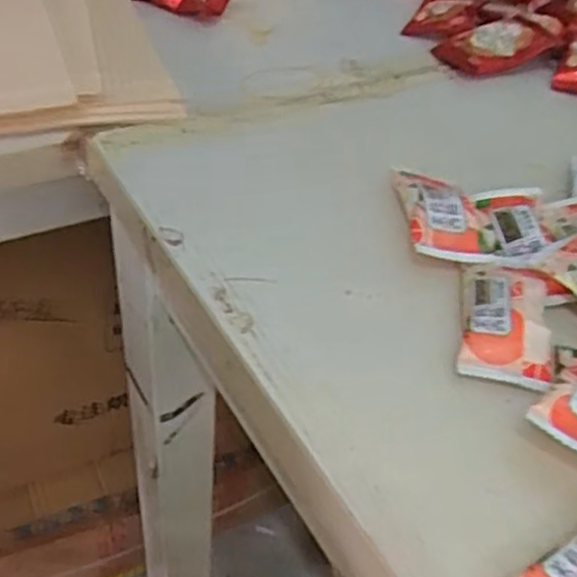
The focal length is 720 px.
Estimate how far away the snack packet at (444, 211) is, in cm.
36.6
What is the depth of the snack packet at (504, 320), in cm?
31.7
